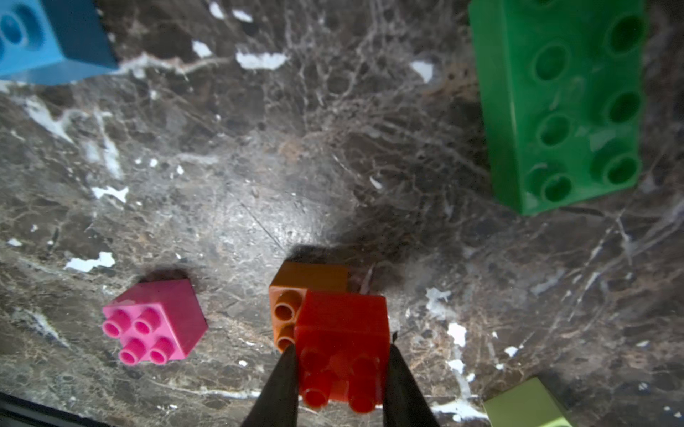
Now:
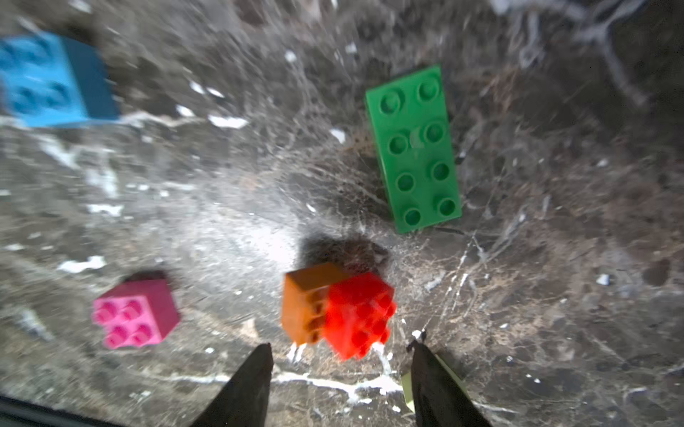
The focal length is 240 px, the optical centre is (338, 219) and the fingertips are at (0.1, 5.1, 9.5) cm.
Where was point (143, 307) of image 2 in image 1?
[161, 316]
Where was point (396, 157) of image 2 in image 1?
[545, 85]
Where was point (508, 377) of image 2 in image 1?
[636, 409]
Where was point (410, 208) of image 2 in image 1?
[556, 174]
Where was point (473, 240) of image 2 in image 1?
[617, 224]
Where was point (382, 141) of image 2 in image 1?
[518, 61]
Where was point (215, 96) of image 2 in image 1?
[241, 21]
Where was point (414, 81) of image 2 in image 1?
out of view
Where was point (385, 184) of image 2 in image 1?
[502, 141]
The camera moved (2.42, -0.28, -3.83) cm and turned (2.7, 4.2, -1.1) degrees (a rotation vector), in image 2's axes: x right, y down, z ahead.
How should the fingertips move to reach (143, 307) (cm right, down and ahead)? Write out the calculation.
Same point in image 1: (161, 316)
Lens distortion: small
With the camera's turn undone = (161, 316) rotated by (-2.7, -4.2, 1.1) degrees = (126, 332)
Disparity in y = 332 - 307 = 25 px
Pixels from centre = 332 - 219 = 113 px
Depth = (focal length * move down - pixels from centre * move ahead) / disparity = (240 * (-0.28) - 113 * (-3.83)) / 25 = (-67.2 - (-432.79)) / 25 = 365.59 / 25 = 14.6 cm
Right of the camera ≈ -11.9 cm
Down from the camera ≈ 5.0 cm
Offset = (right, down, depth) - fingertips = (-11.9, 5.0, 14.6) - (0.1, 5.1, 9.5) = (-12.0, -0.1, 5.1) cm
If I closed now, would that point be between the fingertips? no
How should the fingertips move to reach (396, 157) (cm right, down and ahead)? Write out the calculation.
Same point in image 1: (545, 85)
Lens distortion: small
With the camera's turn undone = (545, 85) rotated by (-2.7, -4.2, 1.1) degrees = (514, 110)
Disparity in x = 514 - 396 = 118 px
Pixels from centre = 514 - 338 = 176 px
Depth = (focal length * move right - pixels from centre * move ahead) / disparity = (240 * 2.42 - 176 * (-3.83)) / 118 = (580.8 - (-674.08)) / 118 = 1254.88 / 118 = 10.6 cm
Right of the camera ≈ 2.6 cm
Down from the camera ≈ -2.6 cm
Offset = (right, down, depth) - fingertips = (2.6, -2.6, 10.6) - (0.1, 5.1, 9.5) = (2.5, -7.7, 1.1) cm
If I closed now, would that point be between the fingertips? no
